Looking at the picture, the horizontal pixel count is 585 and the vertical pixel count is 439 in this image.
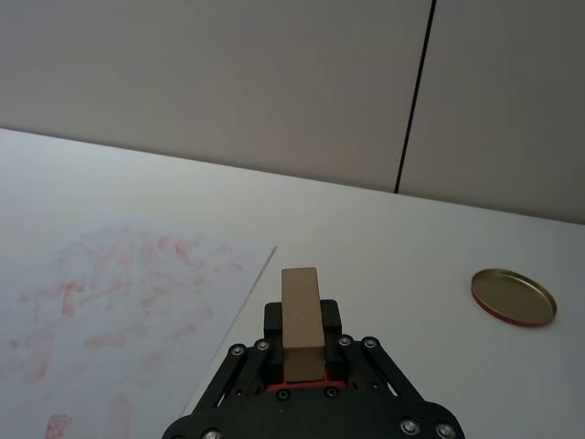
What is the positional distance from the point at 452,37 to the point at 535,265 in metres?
0.24

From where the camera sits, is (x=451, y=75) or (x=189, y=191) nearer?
(x=451, y=75)

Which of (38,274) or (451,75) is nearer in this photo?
(38,274)

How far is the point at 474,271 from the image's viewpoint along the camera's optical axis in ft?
1.12

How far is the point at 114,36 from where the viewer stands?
45.6 cm

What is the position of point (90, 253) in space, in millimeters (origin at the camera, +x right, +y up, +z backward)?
(-189, -32, -332)

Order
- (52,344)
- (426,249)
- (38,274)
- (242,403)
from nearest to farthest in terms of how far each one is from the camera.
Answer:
(242,403) → (52,344) → (38,274) → (426,249)

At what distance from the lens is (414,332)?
0.28 metres

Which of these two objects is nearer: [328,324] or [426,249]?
[328,324]

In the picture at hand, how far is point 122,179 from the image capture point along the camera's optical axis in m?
0.45

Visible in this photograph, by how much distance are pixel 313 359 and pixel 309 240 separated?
0.22m

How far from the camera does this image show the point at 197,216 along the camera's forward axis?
39.1 cm

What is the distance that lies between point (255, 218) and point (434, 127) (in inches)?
9.01

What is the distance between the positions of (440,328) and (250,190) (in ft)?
0.87

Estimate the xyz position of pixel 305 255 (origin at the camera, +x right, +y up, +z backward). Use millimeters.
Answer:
(11, -35, -347)

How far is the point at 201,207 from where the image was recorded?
1.335 feet

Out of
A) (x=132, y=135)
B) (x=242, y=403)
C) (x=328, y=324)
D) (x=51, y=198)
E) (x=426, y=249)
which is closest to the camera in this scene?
(x=242, y=403)

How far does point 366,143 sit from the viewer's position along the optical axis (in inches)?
17.46

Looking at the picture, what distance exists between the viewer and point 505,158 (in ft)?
1.33

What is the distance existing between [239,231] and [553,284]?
11.99 inches

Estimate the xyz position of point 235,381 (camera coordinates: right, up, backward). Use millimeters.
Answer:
(-21, -58, -128)

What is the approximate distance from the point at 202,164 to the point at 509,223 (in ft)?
1.30

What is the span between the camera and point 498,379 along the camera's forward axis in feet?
0.82
